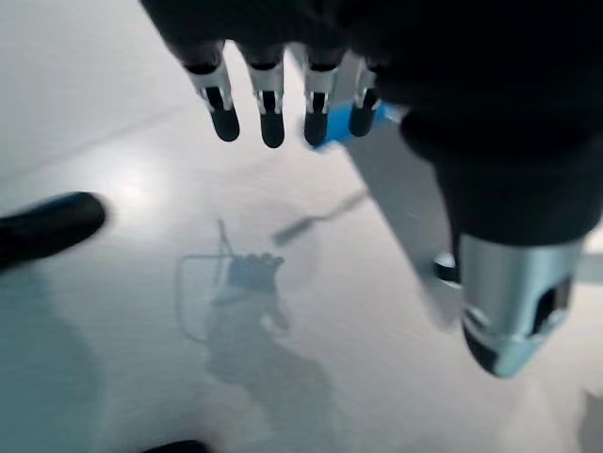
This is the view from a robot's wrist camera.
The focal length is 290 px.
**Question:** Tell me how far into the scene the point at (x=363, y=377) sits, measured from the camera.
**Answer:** 53.0 cm

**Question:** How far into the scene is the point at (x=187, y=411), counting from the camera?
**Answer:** 43.3 cm

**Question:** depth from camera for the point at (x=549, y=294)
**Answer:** 10.9 cm

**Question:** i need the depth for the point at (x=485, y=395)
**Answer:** 61.5 cm

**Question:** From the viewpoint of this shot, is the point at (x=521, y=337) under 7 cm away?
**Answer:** No

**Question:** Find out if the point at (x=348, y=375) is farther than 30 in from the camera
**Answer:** No

